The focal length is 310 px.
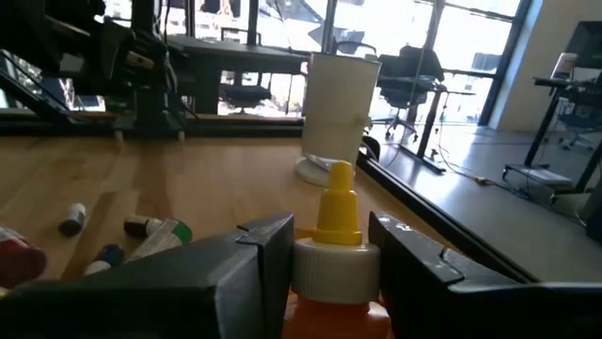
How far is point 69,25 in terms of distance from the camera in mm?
278

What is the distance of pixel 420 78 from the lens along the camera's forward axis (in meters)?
3.024

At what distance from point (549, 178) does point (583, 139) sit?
1.028 meters

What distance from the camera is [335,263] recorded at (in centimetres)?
8.2

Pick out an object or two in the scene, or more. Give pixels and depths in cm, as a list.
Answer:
- cap (340, 216): 9.0 cm

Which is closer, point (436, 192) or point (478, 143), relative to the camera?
point (436, 192)

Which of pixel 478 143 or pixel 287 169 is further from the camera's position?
pixel 478 143

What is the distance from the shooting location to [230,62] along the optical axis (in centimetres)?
97.1

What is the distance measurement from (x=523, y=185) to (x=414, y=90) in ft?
4.473

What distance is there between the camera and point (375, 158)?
60.0 centimetres

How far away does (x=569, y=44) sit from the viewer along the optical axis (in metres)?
2.664

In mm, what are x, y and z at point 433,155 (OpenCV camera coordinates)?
(1410, -168, 3399)

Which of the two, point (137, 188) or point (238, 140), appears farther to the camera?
point (238, 140)

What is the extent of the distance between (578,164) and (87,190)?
4.236 m

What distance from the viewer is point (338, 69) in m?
0.422

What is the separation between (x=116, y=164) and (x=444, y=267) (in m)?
0.514

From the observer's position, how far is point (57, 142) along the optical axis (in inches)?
19.92

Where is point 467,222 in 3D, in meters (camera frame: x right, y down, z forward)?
(1.160, 0.375, 2.198)
